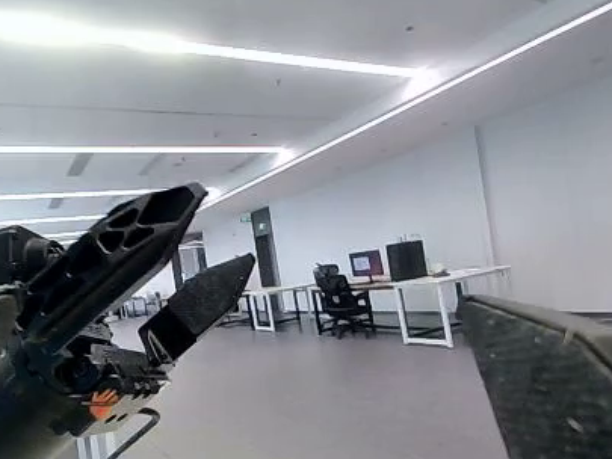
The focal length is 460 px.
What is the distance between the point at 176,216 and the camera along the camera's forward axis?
6.52 inches

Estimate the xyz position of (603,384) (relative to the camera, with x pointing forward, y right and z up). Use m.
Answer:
(0.063, 0.038, -0.020)

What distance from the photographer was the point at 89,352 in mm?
174

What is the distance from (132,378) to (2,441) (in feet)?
0.185

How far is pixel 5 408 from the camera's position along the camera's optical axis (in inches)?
6.31

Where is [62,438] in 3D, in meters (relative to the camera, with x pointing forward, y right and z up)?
(0.177, -0.103, -0.089)

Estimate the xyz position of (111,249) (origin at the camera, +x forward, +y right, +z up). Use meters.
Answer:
(0.160, -0.071, -0.007)

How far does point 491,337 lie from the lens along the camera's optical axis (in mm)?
87

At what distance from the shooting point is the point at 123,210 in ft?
0.529

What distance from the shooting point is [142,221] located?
0.542ft

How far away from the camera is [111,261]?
0.156 metres

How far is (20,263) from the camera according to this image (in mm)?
180

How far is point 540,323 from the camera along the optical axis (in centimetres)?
7.6
